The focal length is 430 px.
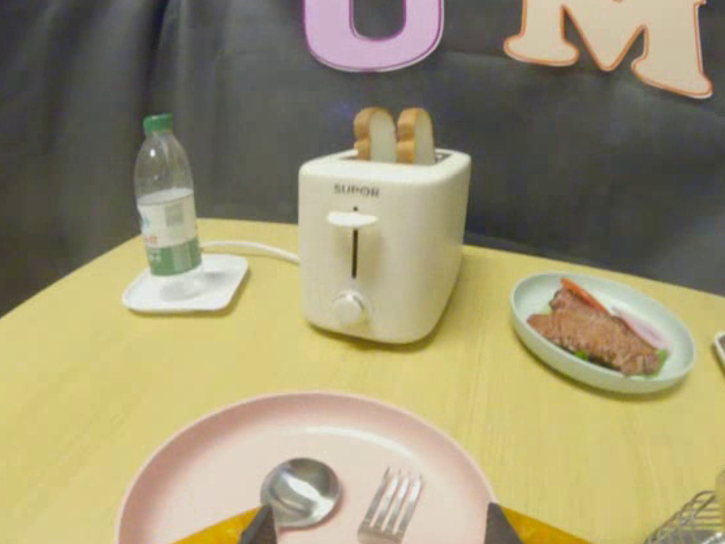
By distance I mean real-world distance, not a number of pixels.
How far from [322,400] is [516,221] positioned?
53.6cm

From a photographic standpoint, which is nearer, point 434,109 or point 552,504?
point 552,504

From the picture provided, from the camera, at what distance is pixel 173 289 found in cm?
46.1

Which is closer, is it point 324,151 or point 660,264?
point 660,264

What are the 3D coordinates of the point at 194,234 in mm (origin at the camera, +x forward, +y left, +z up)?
(460, 190, 54)

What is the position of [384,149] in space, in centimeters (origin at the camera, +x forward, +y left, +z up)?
(39.8, -1.9, 13.8)

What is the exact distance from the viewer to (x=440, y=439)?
0.243 meters

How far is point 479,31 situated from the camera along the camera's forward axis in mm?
572

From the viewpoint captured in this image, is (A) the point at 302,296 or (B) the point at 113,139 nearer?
(A) the point at 302,296

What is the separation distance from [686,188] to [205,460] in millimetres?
759

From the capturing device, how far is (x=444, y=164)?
0.381 meters

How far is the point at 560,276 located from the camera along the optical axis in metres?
0.474

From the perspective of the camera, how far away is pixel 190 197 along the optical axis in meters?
0.438

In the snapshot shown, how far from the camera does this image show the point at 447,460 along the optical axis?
23.4cm

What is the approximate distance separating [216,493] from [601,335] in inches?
13.47

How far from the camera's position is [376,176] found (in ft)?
1.065

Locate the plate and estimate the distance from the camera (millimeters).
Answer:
[199,474], 230 millimeters

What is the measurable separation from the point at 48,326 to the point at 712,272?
0.998 meters
